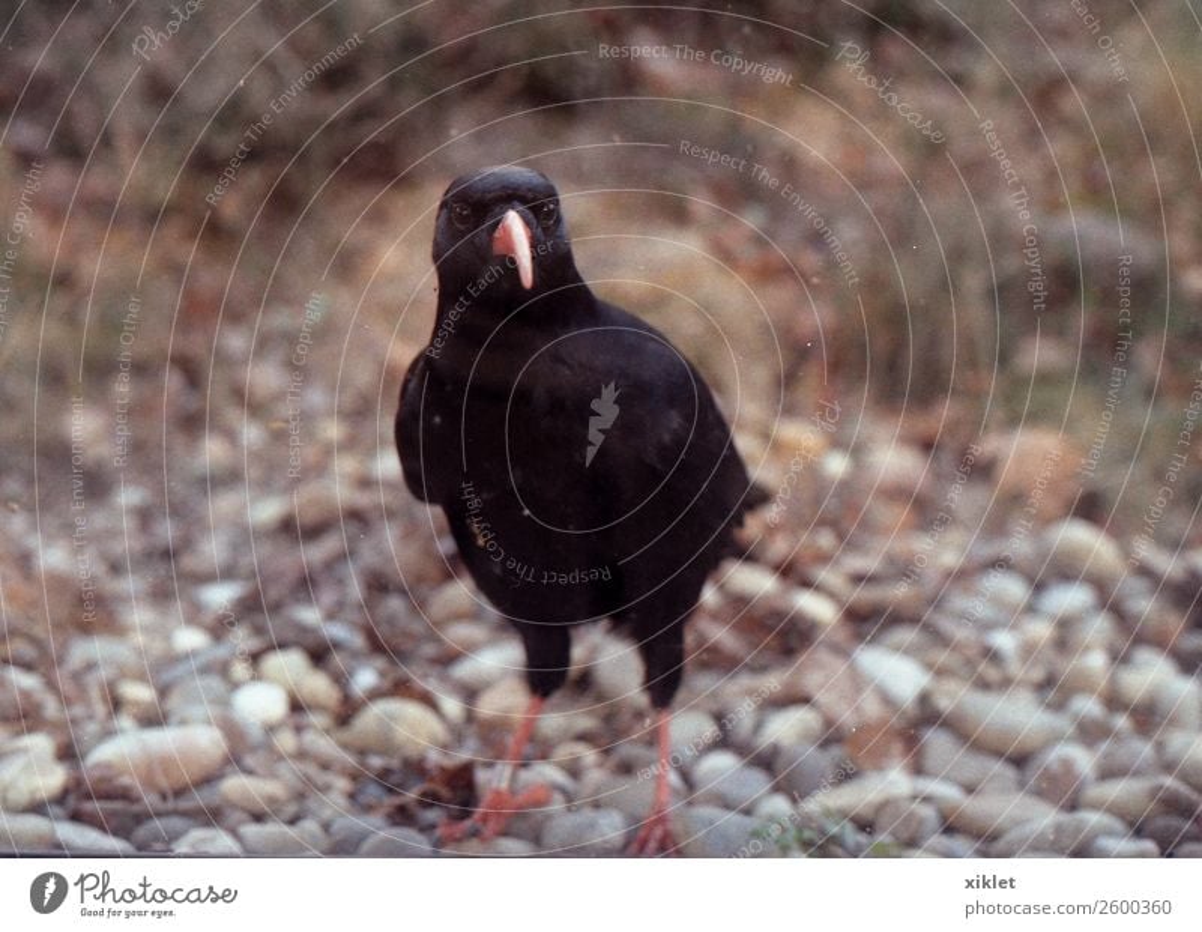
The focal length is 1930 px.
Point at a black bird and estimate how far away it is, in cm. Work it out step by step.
Pixel: (564, 456)
Opposite edges: (486, 173), (666, 847)
Size in the image = sqrt((666 - 486)^2 + (847 - 173)^2) = 698 px
Physical size ≈ 32.5 cm
Depth = focal length * physical size / size in the image = 1930 * 32.5 / 698 = 89.9 cm
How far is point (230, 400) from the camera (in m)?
0.93
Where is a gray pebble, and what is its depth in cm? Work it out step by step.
Pixel: (283, 838)
Opposite edges: (238, 836), (328, 839)
Size in the image = sqrt((328 - 238)^2 + (839 - 836)^2) = 90 px
Physical size ≈ 4.3 cm
Depth = focal length * physical size / size in the image = 1930 * 4.3 / 90 = 92.2 cm
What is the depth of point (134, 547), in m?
0.93
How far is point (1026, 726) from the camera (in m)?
0.95
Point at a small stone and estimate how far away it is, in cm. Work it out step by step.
Pixel: (158, 758)
Opposite edges: (84, 767), (226, 750)
Size in the image = sqrt((226 - 84)^2 + (767 - 750)^2) = 143 px
Physical size ≈ 6.8 cm
Depth = focal length * physical size / size in the image = 1930 * 6.8 / 143 = 91.8 cm
